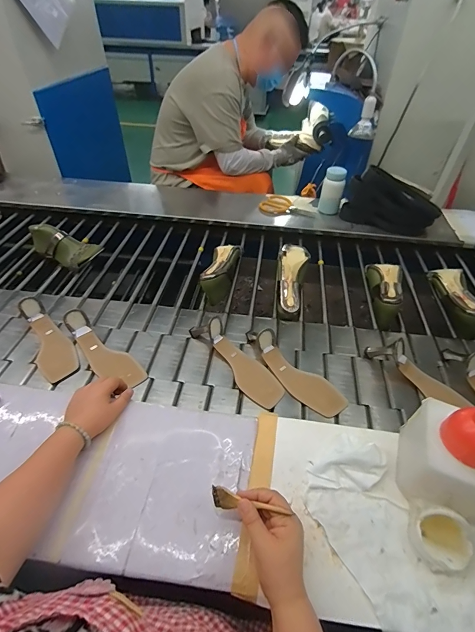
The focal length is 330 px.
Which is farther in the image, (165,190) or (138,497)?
(165,190)

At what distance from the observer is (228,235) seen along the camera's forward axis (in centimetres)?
110.8

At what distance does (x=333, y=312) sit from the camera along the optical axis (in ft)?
3.689

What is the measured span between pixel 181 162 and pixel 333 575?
52.29 inches

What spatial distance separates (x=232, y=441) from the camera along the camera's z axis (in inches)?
21.76

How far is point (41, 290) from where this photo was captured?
0.894 metres

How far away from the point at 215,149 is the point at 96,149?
818mm

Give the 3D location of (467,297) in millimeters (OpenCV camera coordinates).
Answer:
(563, -45, 813)

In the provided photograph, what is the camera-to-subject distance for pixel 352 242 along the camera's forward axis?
3.535ft

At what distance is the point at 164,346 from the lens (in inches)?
30.11

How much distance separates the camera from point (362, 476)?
0.503m

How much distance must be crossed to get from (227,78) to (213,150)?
0.735 ft

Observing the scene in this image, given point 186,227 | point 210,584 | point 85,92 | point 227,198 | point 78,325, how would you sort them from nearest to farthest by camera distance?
1. point 210,584
2. point 78,325
3. point 186,227
4. point 227,198
5. point 85,92

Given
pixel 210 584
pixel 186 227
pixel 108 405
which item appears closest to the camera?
pixel 210 584

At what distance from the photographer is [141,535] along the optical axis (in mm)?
467

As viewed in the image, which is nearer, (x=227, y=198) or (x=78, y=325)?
(x=78, y=325)

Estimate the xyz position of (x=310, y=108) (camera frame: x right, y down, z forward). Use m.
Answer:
(0.337, -0.961, 1.538)

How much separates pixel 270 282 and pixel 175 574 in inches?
35.94

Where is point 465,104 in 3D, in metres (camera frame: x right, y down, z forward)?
(0.694, -0.646, 1.013)

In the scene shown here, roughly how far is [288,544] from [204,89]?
4.290 ft

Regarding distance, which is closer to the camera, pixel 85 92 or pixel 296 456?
pixel 296 456

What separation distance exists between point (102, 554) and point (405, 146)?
1.371 meters

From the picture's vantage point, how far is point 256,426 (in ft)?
1.874
